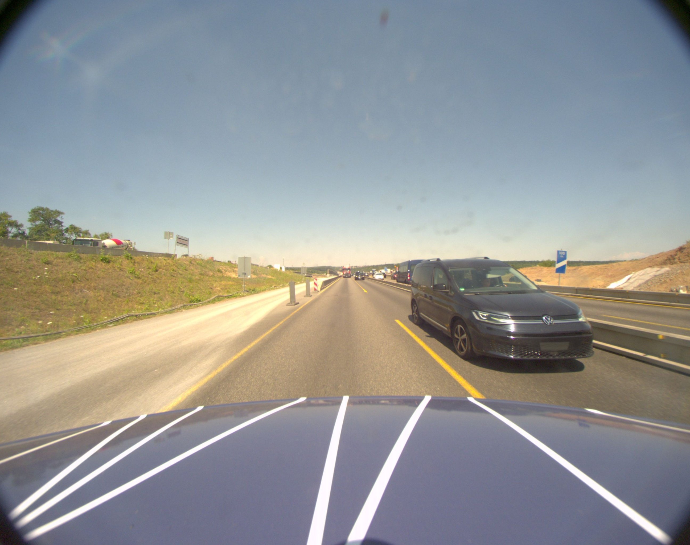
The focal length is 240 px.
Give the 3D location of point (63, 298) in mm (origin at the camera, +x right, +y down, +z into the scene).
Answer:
(-12947, 1047, 11074)

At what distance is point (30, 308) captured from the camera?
31.1 feet

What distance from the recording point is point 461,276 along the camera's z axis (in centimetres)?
650

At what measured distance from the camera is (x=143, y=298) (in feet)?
47.8

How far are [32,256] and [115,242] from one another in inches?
1328

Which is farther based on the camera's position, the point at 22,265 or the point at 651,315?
the point at 22,265

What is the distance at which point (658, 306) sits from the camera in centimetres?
901

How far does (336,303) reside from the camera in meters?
13.2

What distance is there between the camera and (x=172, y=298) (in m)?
16.3

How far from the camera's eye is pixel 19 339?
679 centimetres

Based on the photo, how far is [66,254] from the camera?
14009mm

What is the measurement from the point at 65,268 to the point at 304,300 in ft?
41.7

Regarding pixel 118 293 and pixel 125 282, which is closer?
pixel 118 293

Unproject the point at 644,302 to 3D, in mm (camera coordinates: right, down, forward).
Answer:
(11701, 1054, 9517)

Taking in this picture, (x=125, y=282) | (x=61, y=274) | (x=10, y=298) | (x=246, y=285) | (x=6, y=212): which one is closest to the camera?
(x=10, y=298)

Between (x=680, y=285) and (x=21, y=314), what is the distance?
50538 millimetres

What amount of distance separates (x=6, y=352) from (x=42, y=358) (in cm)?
174

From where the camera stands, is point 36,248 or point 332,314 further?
point 36,248

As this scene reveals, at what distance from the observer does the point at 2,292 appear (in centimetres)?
945

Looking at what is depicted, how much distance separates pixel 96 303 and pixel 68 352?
8.30 meters

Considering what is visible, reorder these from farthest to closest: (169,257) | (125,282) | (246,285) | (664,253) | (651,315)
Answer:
1. (664,253)
2. (246,285)
3. (169,257)
4. (125,282)
5. (651,315)

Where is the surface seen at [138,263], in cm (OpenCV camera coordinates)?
(-1574, -92, 1832)

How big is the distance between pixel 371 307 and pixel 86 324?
36.2ft
